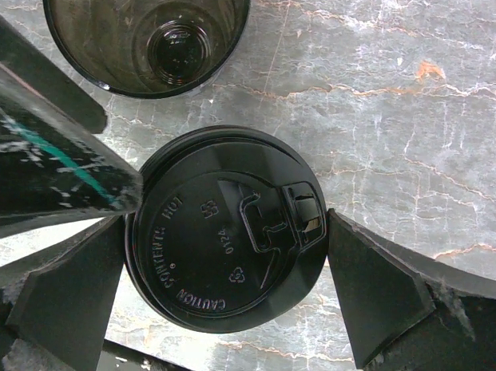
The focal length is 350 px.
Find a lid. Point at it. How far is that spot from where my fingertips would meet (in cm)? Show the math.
Where the fingertips would meet: at (225, 219), depth ≈ 15.0 cm
Lid: at (227, 227), depth ≈ 13.6 cm
Ahead = object depth − fingertip depth = 13.6 − 15.0 = -1.4 cm
Right of the fingertips ≈ 0.1 cm
Down from the fingertips ≈ 0.2 cm
Straight-line distance = √(ahead² + right² + down²) = √((-1.4)² + 0.1² + 0.2²) = 1.4 cm
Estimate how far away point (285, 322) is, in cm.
25.6
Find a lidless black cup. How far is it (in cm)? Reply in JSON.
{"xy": [147, 40], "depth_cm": 23.5}
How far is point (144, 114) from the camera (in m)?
0.243
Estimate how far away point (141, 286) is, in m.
0.131
